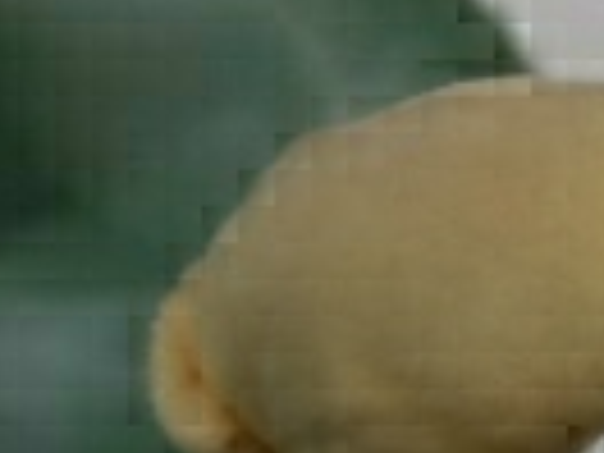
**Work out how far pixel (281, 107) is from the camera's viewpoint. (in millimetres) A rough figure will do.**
287 millimeters.

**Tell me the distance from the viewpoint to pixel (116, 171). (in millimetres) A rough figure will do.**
286 millimeters.

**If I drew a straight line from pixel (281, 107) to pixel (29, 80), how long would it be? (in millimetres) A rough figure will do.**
51 millimeters.

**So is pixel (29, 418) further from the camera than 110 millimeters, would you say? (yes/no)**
Yes.

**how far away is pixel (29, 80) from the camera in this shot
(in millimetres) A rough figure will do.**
278 millimeters.

